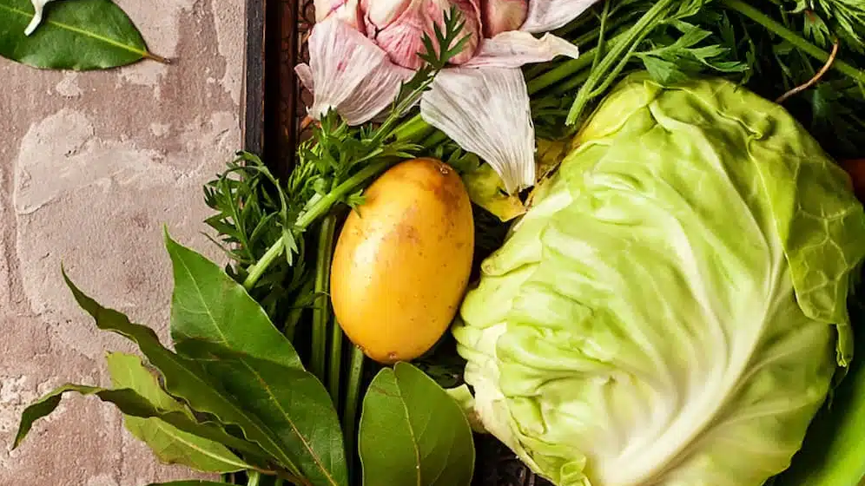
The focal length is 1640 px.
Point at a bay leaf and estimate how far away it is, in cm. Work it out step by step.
Position in the image: (244, 398)
Edges: (62, 273), (346, 467)
Size in pixels = √((346 − 62)² + (467 − 273)²) = 344 px
True size ≈ 12.0 cm
Depth = focal length × true size ÷ size in pixels = 1640 × 12.0 ÷ 344 = 57.2 cm
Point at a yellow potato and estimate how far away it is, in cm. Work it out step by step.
Position in the image: (405, 259)
Edges: (375, 357), (432, 160)
Size in pixels = √((432 − 375)² + (357 − 160)²) = 205 px
True size ≈ 7.2 cm
Depth = focal length × true size ÷ size in pixels = 1640 × 7.2 ÷ 205 = 57.6 cm
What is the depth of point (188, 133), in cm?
68.8
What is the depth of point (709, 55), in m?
0.544
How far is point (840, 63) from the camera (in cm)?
56.0
